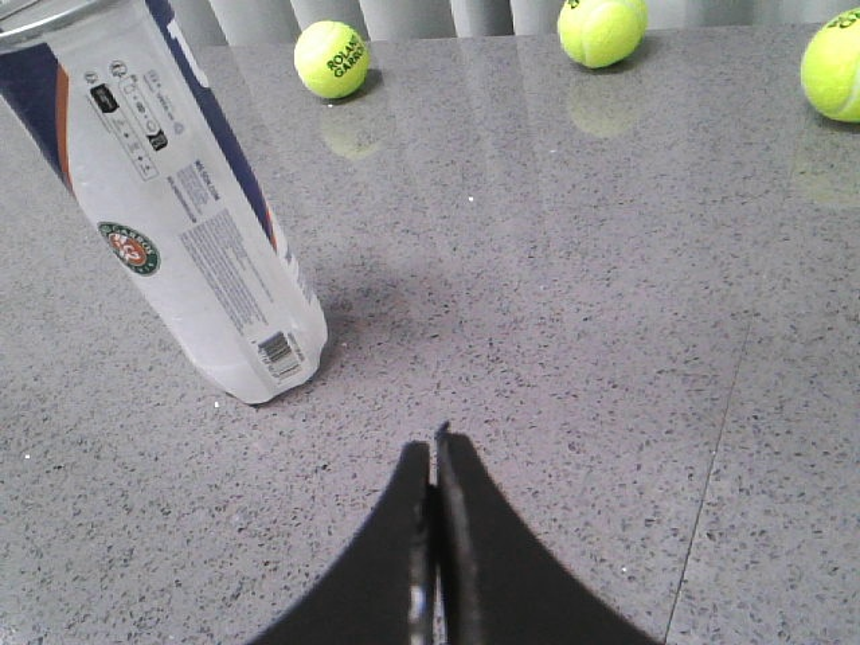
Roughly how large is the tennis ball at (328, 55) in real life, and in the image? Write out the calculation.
Real size: about 6.8 cm
Endpoints: (309, 26), (352, 91)
Apparent size = sqrt((352 - 309)^2 + (91 - 26)^2) = 78 px
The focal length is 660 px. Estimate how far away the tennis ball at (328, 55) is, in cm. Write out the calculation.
Distance from the camera = focal length * real size / apparent size = 660 * 6.8 / 78 = 57.5 cm
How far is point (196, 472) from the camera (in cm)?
32.7
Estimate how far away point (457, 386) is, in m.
0.32
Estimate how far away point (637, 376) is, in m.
0.30
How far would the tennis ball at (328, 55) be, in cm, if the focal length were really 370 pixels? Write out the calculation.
Distance from the camera = focal length * real size / apparent size = 370 * 6.8 / 78 = 32.3 cm
